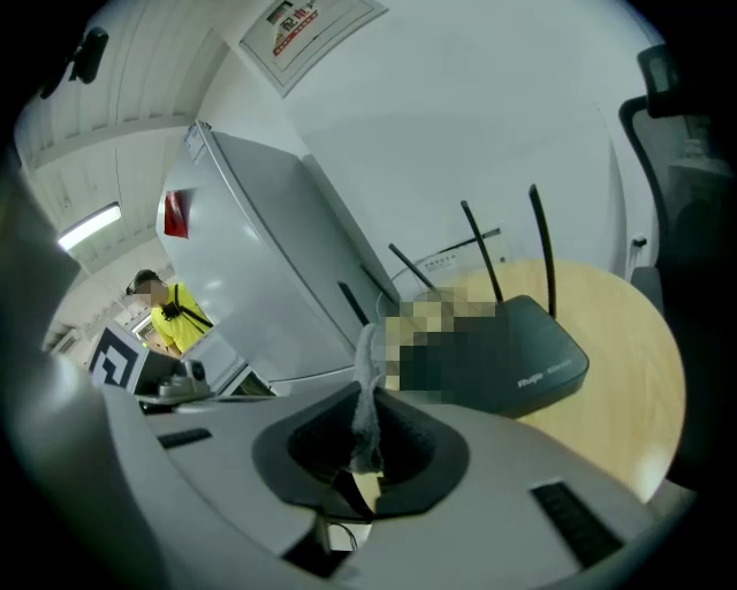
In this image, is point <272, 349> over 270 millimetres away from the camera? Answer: Yes.
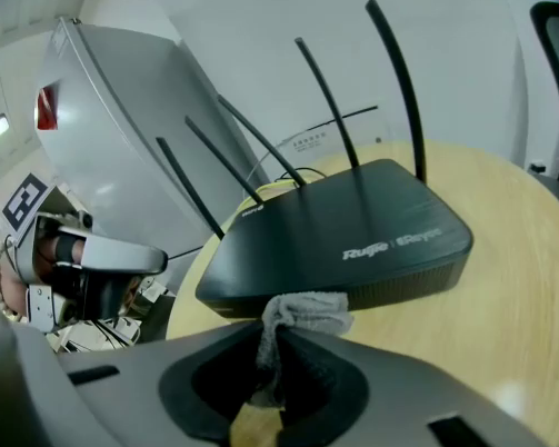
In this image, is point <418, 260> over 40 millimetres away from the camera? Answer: Yes.
